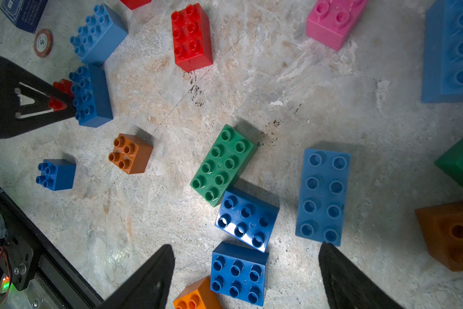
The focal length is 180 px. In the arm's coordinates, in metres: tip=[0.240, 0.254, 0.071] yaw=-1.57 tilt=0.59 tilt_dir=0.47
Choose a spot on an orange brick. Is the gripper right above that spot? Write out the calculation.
Orange brick: at (196, 296)
Where the gripper would land: (259, 224)
Gap right in the image ≈ -0.058 m
Gap up in the image ≈ -0.066 m
Image right, in the arm's axes = (cos(yaw), sin(yaw)) = (cos(-1.57), sin(-1.57)) = (0.001, -1.000)
Image up, in the arm's axes = (-sin(yaw), cos(yaw)) = (1.000, 0.001)
Move = gap right × image right + gap up × image up = -0.058 × (0.001, -1.000) + (-0.066) × (1.000, 0.001) = (-0.066, 0.058) m
New position = tip + move = (0.240, 0.254) + (-0.066, 0.058) = (0.174, 0.312) m
Length of the move = √((-0.066)² + 0.058²) = 0.088 m
Lined up (within 0.02 m)? 0.088 ≥ 0.02, so no
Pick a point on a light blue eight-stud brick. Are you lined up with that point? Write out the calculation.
Light blue eight-stud brick: at (323, 194)
Where the gripper would land: (259, 224)
Gap right in the image ≈ 0.048 m
Gap up in the image ≈ 0.025 m
Image right, in the arm's axes = (cos(yaw), sin(yaw)) = (cos(-1.57), sin(-1.57)) = (0.001, -1.000)
Image up, in the arm's axes = (-sin(yaw), cos(yaw)) = (1.000, 0.001)
Move = gap right × image right + gap up × image up = 0.048 × (0.001, -1.000) + 0.025 × (1.000, 0.001) = (0.025, -0.048) m
New position = tip + move = (0.240, 0.254) + (0.025, -0.048) = (0.265, 0.206) m
Length of the move = √(0.025² + (-0.048)²) = 0.054 m
Lined up (within 0.02 m)? 0.054 ≥ 0.02, so no
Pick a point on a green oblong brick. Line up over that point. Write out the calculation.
Green oblong brick: at (223, 164)
Where the gripper would land: (259, 224)
Gap right in the image ≈ -0.032 m
Gap up in the image ≈ 0.046 m
Image right, in the arm's axes = (cos(yaw), sin(yaw)) = (cos(-1.57), sin(-1.57)) = (0.001, -1.000)
Image up, in the arm's axes = (-sin(yaw), cos(yaw)) = (1.000, 0.001)
Move = gap right × image right + gap up × image up = -0.032 × (0.001, -1.000) + 0.046 × (1.000, 0.001) = (0.046, 0.032) m
New position = tip + move = (0.240, 0.254) + (0.046, 0.032) = (0.286, 0.286) m
Length of the move = √(0.046² + 0.032²) = 0.056 m
Lined up before the move (within 0.02 m)? 0.056 ≥ 0.02, so no
